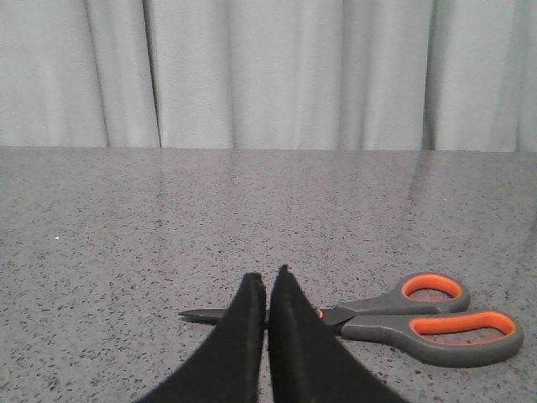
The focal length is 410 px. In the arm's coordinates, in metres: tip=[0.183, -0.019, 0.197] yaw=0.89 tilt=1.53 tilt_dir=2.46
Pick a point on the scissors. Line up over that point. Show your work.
Scissors: at (395, 315)
Where the gripper would land: below the picture
Offset right in the picture ≈ 0.084 m
Offset up in the picture ≈ 0.104 m
Picture right, in the arm's axes = (cos(yaw), sin(yaw)) = (cos(0.89), sin(0.89)) = (0.629, 0.777)
Picture up, in the arm's axes = (-sin(yaw), cos(yaw)) = (-0.777, 0.629)
Move = offset right * picture right + offset up * picture up = 0.084 * (0.629, 0.777) + 0.104 * (-0.777, 0.629) = (-0.028, 0.131) m
Target = tip + move = (0.183, -0.019) + (-0.028, 0.131) = (0.155, 0.112) m
Length of the move = sqrt((-0.028)^2 + 0.131^2) = 0.134 m
Lined up to begin with (within 0.02 m)? 0.134 >= 0.02, so no
